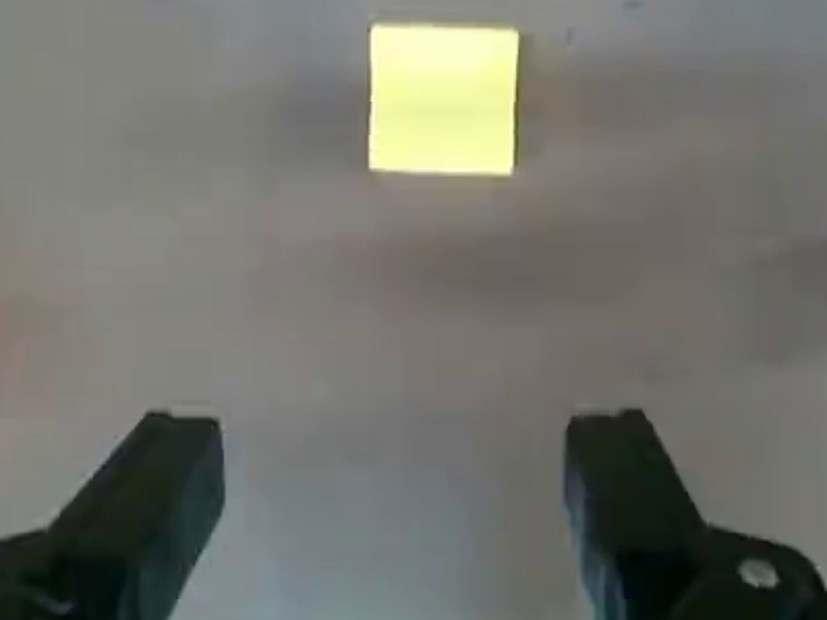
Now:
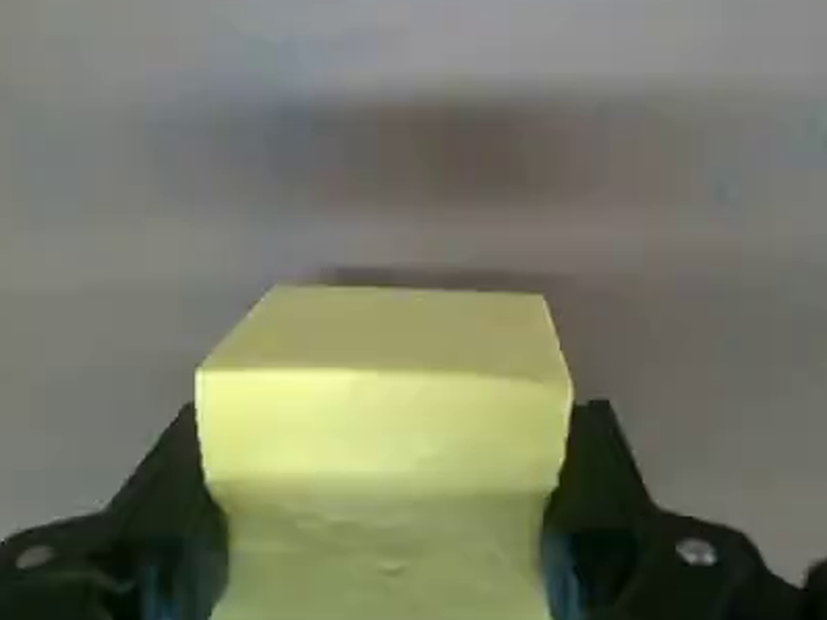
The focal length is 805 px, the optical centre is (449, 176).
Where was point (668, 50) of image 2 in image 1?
out of view
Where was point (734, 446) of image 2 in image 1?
[582, 181]
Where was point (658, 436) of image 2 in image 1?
[539, 177]
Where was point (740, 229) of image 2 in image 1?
[578, 58]
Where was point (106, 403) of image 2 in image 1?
[236, 171]
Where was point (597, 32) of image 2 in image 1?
out of view
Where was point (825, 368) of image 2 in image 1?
[630, 135]
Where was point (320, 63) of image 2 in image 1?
out of view
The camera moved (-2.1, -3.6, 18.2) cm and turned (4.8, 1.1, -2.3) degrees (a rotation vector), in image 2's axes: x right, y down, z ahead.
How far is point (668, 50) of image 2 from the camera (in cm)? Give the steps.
Match in image 1: out of view, so can't triangulate
Depth by eye ≈ 20.9 cm
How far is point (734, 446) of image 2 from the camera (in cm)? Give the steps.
Match in image 1: (582, 181)
Lens distortion: small
Corrected for the turn = (582, 181) rotated by (-4.8, -1.1, 2.3) degrees = (565, 254)
Disparity in y = 254 - 446 = -192 px
Pixels from centre = 254 - 176 = 78 px
Depth = (focal length · move down - pixels from centre · move ahead) / disparity = (805 · (-3.6) - 78 · 18.2) / (-192) = (-2898 - 1419.6) / (-192) = -4317.6 / (-192) = 22.5 cm
